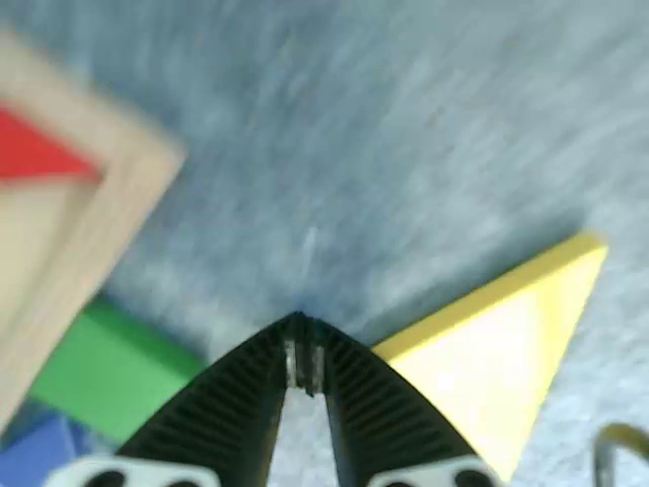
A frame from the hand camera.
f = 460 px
Q1. Is the spot at pixel 221,229 more remote from the camera than the spot at pixel 531,420?
A1. nope

Q2. depth from camera for the spot at pixel 507,469
A2. 13.3 cm

Q3. What is the distance between the spot at pixel 355,312 and the spot at pixel 221,229, measured point to point?
A3. 3.9 cm

